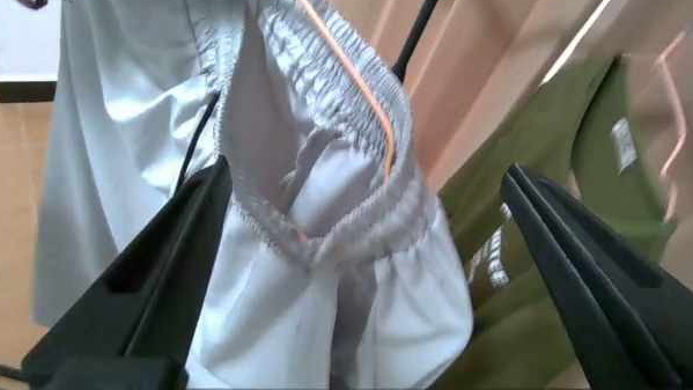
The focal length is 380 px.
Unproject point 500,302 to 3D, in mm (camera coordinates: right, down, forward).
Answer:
(159, 111, 386)

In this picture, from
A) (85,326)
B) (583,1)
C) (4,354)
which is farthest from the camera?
(4,354)

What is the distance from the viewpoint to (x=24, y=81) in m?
1.397

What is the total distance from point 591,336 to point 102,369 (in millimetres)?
113

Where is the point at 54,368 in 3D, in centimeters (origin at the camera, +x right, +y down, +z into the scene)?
(-5.8, 3.4, 7.2)

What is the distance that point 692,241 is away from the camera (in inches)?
19.56

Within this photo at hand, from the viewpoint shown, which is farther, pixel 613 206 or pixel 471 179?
pixel 471 179

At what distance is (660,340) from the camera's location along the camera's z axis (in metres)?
0.077

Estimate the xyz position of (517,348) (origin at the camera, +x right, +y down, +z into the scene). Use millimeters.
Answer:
(158, 143, 344)

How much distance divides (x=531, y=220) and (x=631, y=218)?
0.258 m

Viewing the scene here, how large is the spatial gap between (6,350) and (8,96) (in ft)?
3.439

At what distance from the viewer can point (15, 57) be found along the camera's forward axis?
134.8cm

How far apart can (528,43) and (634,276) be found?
0.607 metres

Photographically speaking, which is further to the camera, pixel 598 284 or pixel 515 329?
pixel 515 329

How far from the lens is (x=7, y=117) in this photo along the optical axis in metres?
1.334

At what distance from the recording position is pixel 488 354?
1.207 feet

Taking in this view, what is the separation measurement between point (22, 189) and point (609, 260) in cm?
154.2

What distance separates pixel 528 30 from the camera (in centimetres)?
59.3

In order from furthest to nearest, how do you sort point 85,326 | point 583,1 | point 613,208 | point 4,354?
point 4,354
point 583,1
point 613,208
point 85,326

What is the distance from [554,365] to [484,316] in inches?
3.52

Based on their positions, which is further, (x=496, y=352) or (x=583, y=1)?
(x=583, y=1)

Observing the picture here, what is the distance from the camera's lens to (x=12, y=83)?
1380 mm

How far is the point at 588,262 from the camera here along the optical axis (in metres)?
0.098
